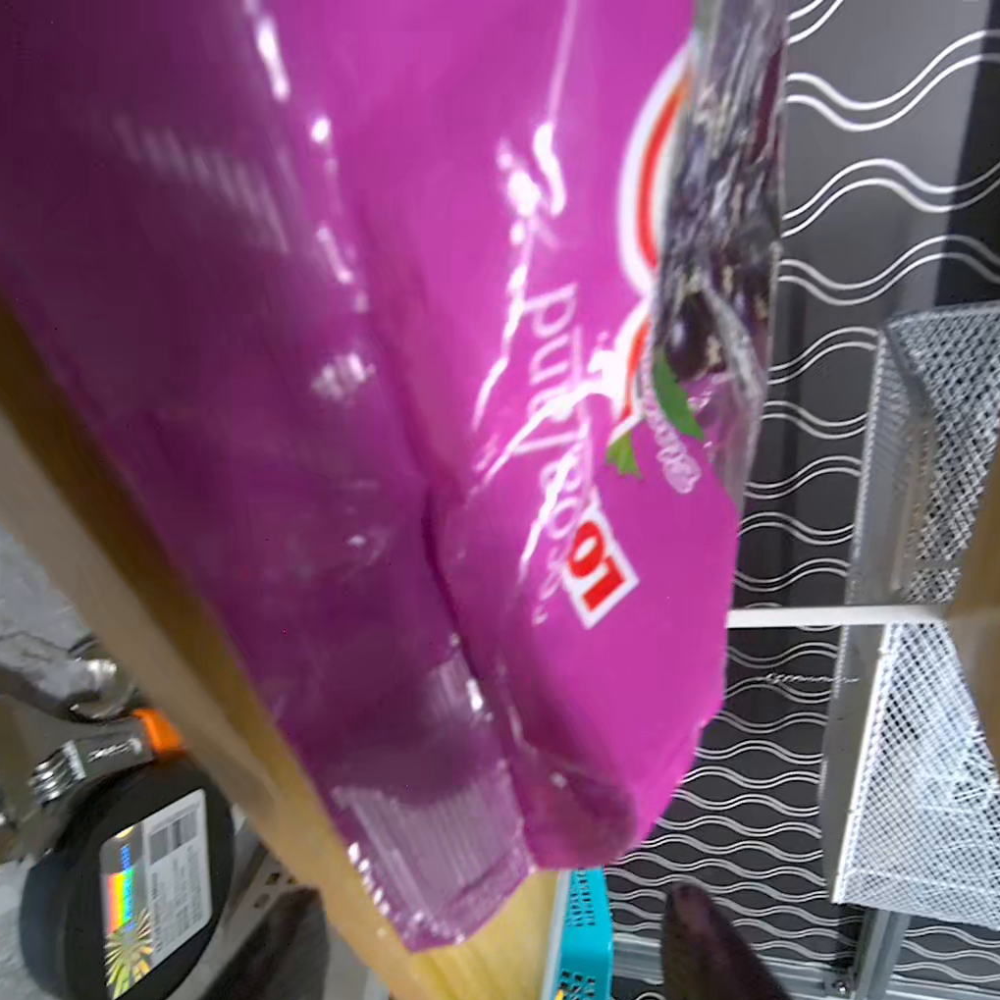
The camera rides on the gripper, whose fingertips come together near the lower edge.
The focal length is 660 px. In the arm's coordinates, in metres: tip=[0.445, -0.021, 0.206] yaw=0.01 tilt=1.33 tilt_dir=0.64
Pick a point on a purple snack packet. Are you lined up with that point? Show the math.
Purple snack packet: pixel (309, 223)
Where the gripper would land if lowered vertically: (463, 929)
Gap right in the picture ~ -0.052 m
Gap up in the picture ~ 0.070 m
Picture right, in the arm's axes = (cos(yaw), sin(yaw)) = (cos(0.01), sin(0.01)) = (1.000, 0.010)
Picture up, in the arm's axes = (-sin(yaw), cos(yaw)) = (-0.010, 1.000)
Move = gap right * picture right + gap up * picture up = -0.052 * (1.000, 0.010) + 0.070 * (-0.010, 1.000) = (-0.053, 0.069) m
New position = tip + move = (0.445, -0.021) + (-0.053, 0.069) = (0.392, 0.048) m
Length of the move = sqrt((-0.053)**2 + 0.069**2) = 0.087 m
Lined up (within 0.02 m)? 0.087 >= 0.02, so no
